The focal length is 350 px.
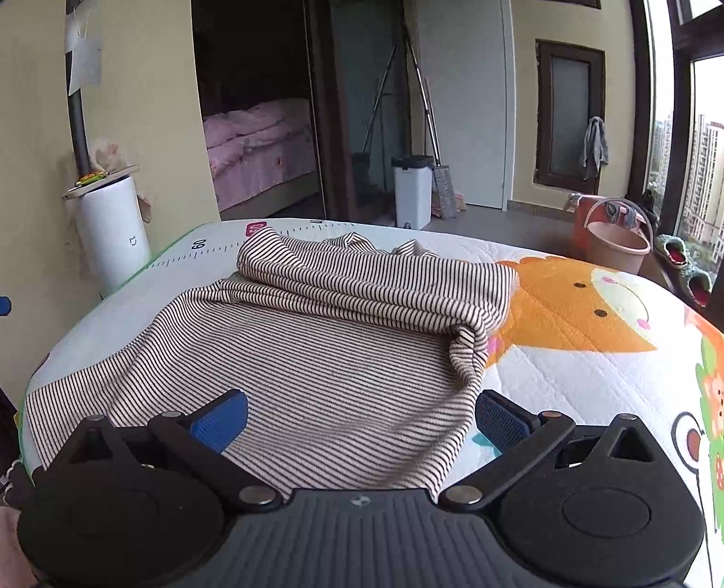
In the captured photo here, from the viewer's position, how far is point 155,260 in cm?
51.1

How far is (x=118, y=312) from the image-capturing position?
37.4cm

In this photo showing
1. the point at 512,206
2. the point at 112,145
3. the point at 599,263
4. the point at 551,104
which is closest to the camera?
the point at 112,145

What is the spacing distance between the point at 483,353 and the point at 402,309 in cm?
7.6

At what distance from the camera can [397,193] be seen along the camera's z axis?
1.864m

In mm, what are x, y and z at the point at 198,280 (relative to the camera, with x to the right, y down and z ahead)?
(-213, -19, 421)

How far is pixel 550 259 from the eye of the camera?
398mm

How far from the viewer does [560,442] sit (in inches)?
2.73

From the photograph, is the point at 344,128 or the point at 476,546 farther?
the point at 344,128

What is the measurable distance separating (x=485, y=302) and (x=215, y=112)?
195.8cm

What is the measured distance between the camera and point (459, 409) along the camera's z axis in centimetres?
21.0

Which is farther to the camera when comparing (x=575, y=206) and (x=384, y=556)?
(x=575, y=206)

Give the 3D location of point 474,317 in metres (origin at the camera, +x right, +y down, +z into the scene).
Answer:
(0.086, 0.017, 0.257)

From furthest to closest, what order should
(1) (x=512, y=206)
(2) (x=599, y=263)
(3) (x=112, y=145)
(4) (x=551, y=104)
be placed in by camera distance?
(1) (x=512, y=206)
(4) (x=551, y=104)
(2) (x=599, y=263)
(3) (x=112, y=145)

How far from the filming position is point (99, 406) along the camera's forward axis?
0.226m

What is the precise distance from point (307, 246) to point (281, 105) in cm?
188.2

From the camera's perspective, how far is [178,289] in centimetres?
40.6

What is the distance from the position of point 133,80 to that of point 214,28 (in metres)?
1.470

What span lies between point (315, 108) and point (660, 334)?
5.149 ft

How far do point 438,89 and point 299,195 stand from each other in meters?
1.180

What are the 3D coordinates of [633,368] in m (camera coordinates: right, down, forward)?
(0.225, 0.058, 0.219)

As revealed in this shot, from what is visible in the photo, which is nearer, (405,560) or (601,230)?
(405,560)

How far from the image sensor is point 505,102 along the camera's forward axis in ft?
5.966
